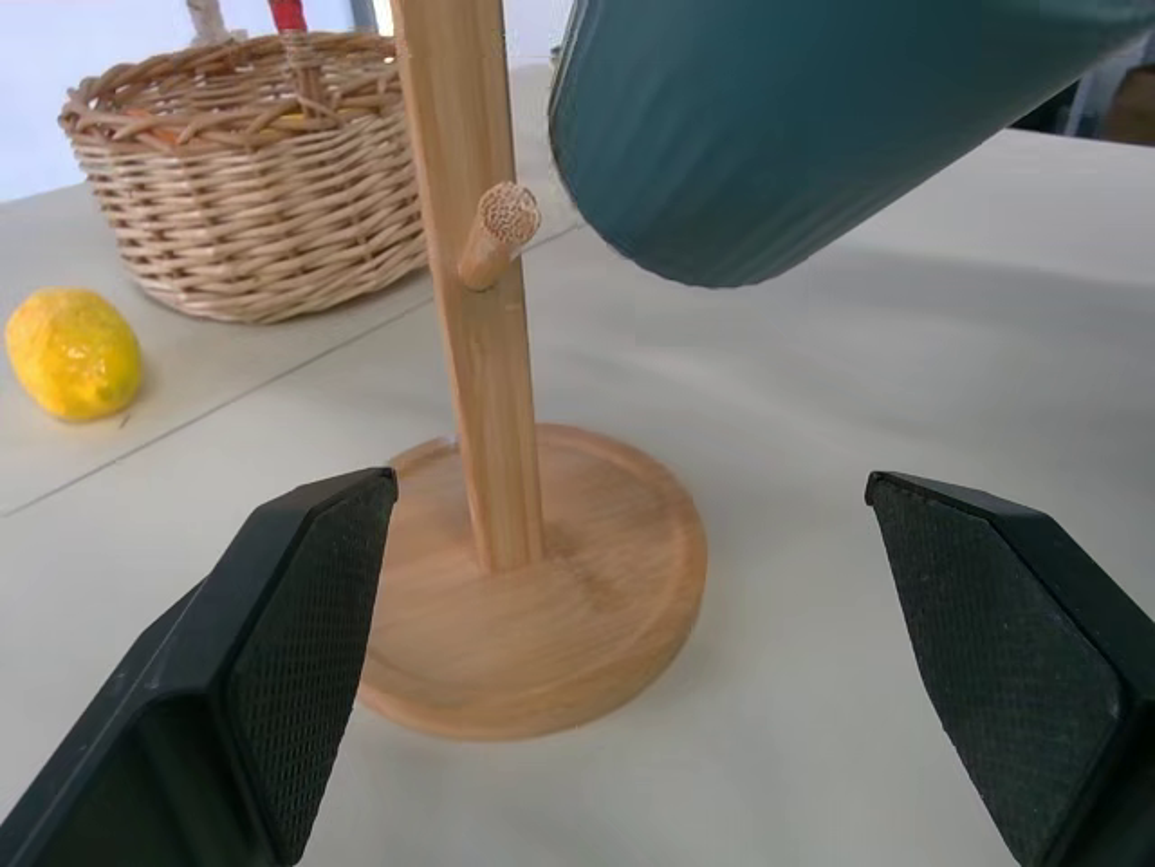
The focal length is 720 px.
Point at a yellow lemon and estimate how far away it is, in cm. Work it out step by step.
Location: (71, 353)
Endpoints: (73, 288), (73, 421)
Size in the image = 421 − 288 = 133 px
True size ≈ 6.0 cm
Distance = focal length × true size ÷ size in the image = 720 × 6.0 ÷ 133 = 32.5 cm
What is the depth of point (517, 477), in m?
0.202
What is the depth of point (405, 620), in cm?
21.2
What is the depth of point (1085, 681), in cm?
6.2
